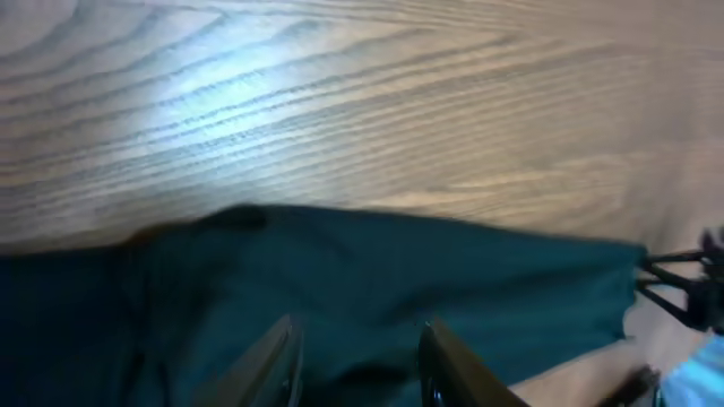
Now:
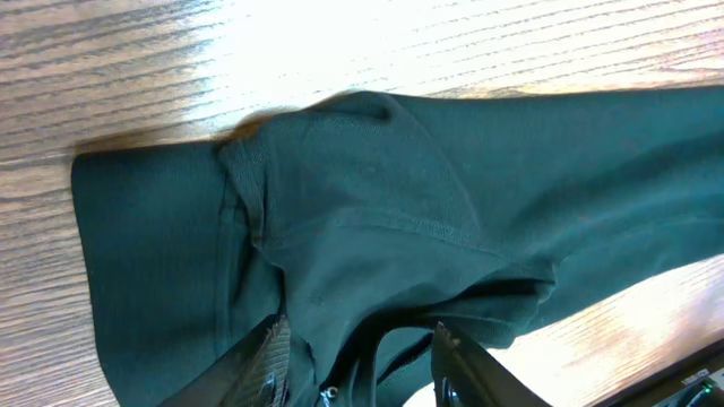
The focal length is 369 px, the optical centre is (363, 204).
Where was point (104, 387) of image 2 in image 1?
out of view
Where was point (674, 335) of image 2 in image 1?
[593, 377]
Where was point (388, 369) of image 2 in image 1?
out of view
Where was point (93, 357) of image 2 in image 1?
out of view
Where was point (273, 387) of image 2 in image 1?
on the gripper
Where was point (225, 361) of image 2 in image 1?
on the gripper
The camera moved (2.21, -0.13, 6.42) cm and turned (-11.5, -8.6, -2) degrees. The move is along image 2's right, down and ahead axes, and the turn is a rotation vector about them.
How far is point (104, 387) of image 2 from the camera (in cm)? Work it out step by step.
Same point in image 1: out of view, so can't triangulate
Depth by eye ≈ 19.0 cm
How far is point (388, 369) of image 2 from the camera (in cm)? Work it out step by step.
Same point in image 1: out of view, so can't triangulate
Depth by eye ≈ 24.7 cm
